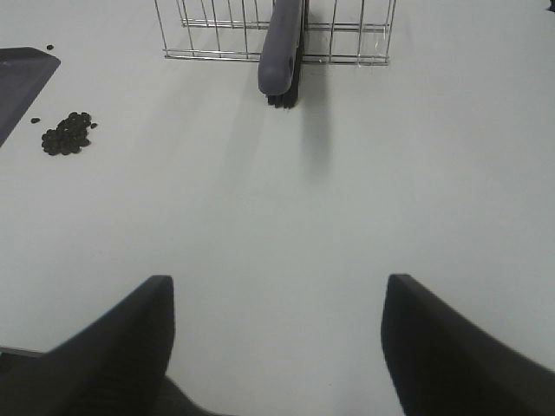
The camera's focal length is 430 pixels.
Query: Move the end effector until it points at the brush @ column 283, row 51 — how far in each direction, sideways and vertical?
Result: Right: 1.0 centimeters; up: 5.4 centimeters
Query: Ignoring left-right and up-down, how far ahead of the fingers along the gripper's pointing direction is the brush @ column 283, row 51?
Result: 27.0 centimeters
